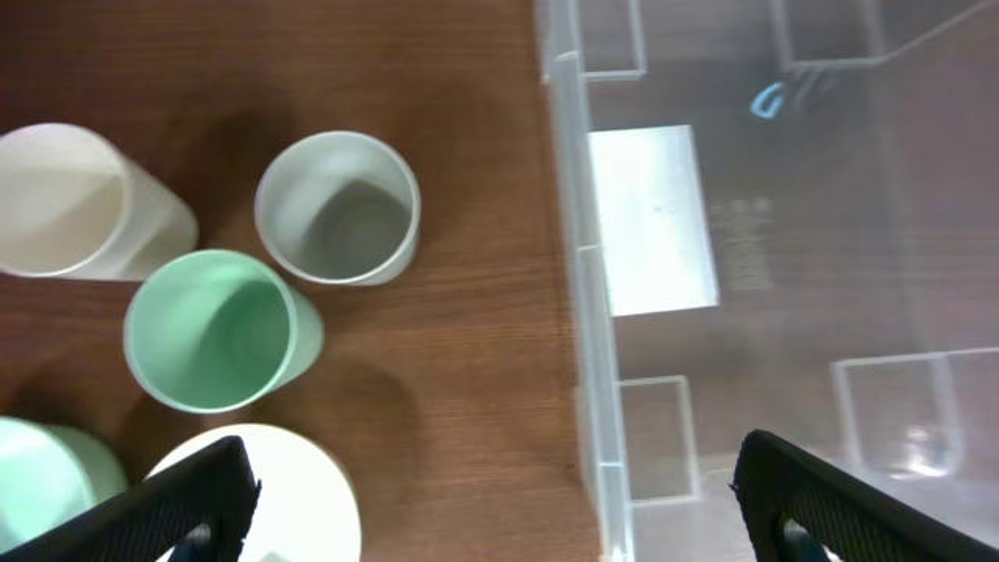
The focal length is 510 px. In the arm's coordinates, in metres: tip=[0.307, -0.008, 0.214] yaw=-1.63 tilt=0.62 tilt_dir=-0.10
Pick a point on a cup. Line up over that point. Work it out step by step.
Cup: at (95, 224)
Spot straight below the gripper: (487, 396)
Gap right in the image ≈ -0.236 m
Gap up in the image ≈ 0.100 m
Image right, in the arm's axes = (cos(yaw), sin(yaw)) = (cos(-1.63), sin(-1.63)) = (-0.059, -0.998)
Image up, in the arm's axes = (-sin(yaw), cos(yaw)) = (0.998, -0.059)
Move = gap right × image right + gap up × image up = -0.236 × (-0.059, -0.998) + 0.100 × (0.998, -0.059) = (0.114, 0.230) m
Target = tip + move = (0.307, -0.008) + (0.114, 0.230) = (0.421, 0.222) m
Distance to move = √(0.114² + 0.230²) = 0.257 m
Lined up before moving (within 0.02 m)? 0.257 ≥ 0.02, so no
